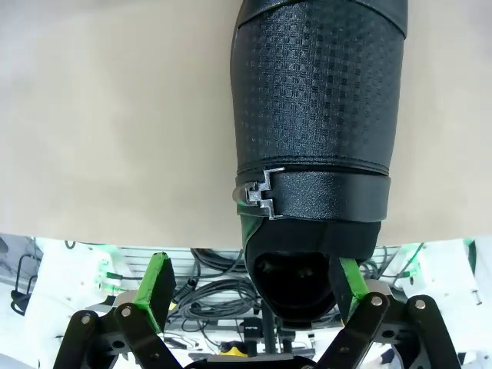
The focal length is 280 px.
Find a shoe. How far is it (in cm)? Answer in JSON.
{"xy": [319, 115], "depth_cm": 11.0}
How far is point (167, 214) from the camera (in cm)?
24.6
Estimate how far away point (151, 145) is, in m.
0.195
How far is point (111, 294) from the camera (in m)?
0.549
